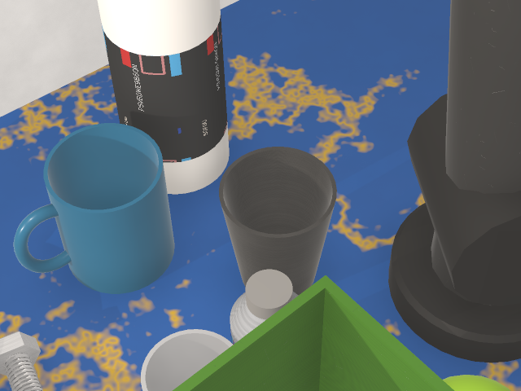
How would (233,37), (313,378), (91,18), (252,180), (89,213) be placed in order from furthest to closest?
(91,18) > (233,37) > (252,180) > (89,213) > (313,378)

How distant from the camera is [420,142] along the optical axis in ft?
2.24

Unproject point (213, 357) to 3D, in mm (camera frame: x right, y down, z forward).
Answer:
(-31, 108, 660)

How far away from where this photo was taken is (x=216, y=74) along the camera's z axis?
2.460 ft

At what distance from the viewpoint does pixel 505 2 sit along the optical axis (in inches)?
19.48

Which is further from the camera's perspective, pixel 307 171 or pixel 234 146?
pixel 234 146

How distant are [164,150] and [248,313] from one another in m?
0.20

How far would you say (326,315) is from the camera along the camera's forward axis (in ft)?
1.89

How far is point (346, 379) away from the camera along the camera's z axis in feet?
1.99

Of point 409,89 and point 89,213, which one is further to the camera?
point 409,89

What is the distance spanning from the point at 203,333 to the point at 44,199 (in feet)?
0.79

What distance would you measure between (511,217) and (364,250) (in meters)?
0.20

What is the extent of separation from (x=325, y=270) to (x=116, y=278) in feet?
0.53

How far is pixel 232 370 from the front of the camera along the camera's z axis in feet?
1.77

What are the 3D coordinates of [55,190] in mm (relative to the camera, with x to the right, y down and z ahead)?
(-152, -4, 735)

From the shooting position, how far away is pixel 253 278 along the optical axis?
0.63 m

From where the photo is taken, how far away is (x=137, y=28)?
2.249 ft
